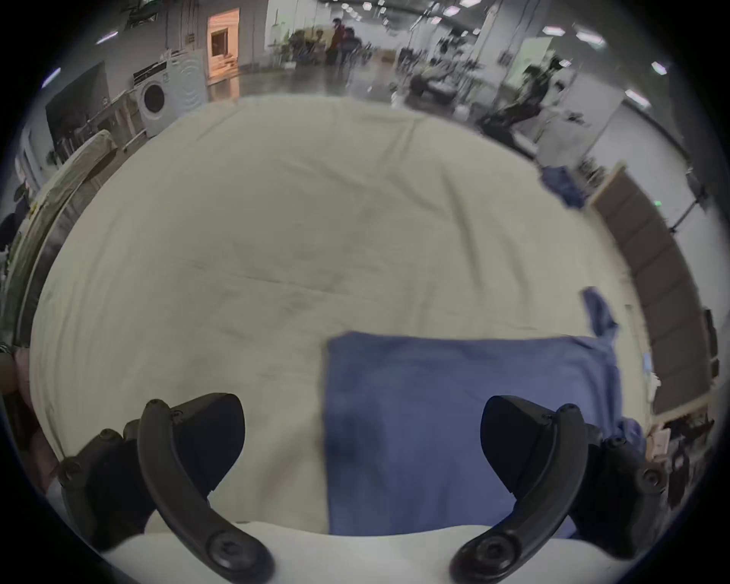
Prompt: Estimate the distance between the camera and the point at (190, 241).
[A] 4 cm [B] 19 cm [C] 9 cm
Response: B

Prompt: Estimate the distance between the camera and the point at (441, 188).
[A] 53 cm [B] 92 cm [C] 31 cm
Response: C

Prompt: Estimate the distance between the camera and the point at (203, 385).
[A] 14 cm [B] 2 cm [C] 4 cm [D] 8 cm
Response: A

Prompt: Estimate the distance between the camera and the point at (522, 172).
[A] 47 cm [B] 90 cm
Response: A

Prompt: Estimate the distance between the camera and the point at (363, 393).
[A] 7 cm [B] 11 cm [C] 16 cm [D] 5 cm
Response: C

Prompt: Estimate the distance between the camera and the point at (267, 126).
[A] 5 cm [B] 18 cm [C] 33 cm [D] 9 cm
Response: C

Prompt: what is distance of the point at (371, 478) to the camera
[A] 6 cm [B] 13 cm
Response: B

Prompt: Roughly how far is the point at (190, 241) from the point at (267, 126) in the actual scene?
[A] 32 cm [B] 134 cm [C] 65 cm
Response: A

